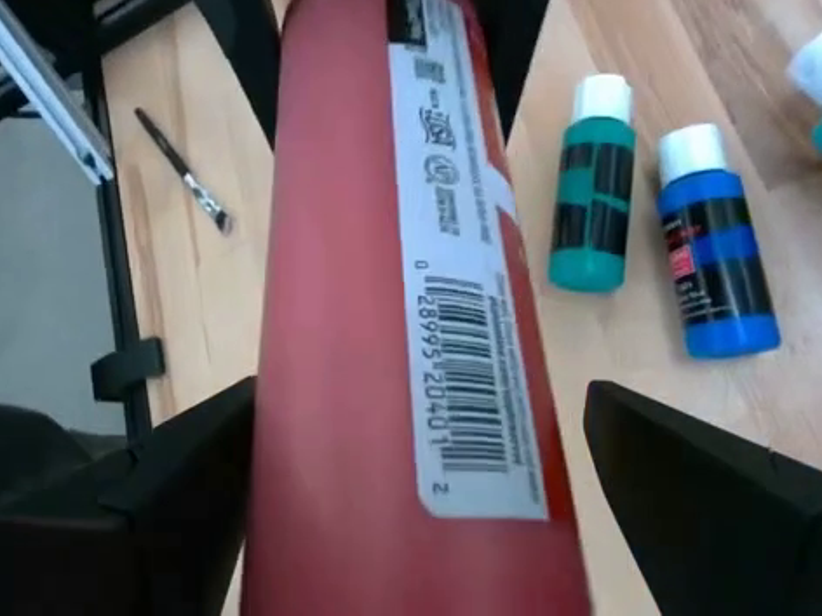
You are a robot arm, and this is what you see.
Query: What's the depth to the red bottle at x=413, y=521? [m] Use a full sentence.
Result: The red bottle at x=413, y=521 lies at roughly 0.065 m from the camera.
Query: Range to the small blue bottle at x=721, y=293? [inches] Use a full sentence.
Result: In this image, the depth of the small blue bottle at x=721, y=293 is roughly 8.9 in.
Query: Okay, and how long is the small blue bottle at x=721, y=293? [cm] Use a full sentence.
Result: The true length of the small blue bottle at x=721, y=293, not its pixel size, is 9.9 cm.
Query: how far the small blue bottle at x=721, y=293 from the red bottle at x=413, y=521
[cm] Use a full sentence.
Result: The small blue bottle at x=721, y=293 and the red bottle at x=413, y=521 are 21.2 cm apart.
